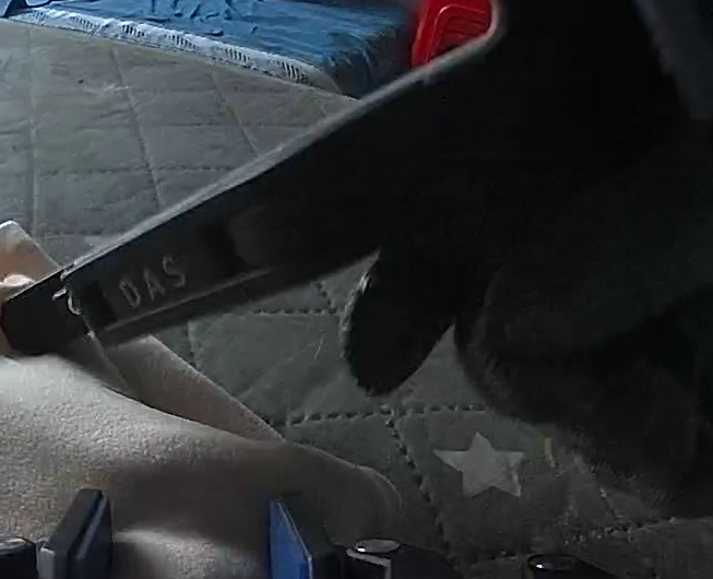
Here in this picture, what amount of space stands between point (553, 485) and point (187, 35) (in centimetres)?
157.5

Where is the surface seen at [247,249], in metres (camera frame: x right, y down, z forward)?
(-0.019, -0.007, 0.139)

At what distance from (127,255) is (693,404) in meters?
0.107

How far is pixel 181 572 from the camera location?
0.473 ft

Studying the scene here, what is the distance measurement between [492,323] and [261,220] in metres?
0.042

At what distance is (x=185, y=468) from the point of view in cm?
16.4

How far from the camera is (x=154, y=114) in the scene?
1.348 feet

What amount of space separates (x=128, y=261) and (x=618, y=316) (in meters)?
0.089

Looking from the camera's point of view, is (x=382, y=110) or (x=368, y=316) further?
(x=368, y=316)

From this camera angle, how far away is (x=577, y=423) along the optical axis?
5.51 inches

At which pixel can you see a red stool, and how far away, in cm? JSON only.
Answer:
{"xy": [450, 15], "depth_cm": 170.3}

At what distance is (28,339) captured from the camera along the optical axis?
0.657ft

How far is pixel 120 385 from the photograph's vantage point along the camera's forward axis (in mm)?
212

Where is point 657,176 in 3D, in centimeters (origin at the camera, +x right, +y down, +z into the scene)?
(4.7, -1.7, 11.9)

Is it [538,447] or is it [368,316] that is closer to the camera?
[368,316]

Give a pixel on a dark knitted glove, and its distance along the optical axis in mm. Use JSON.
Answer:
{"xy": [678, 314], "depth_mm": 131}

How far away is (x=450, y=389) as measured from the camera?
248 millimetres

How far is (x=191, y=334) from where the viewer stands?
253mm

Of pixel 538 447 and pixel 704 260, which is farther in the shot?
pixel 538 447
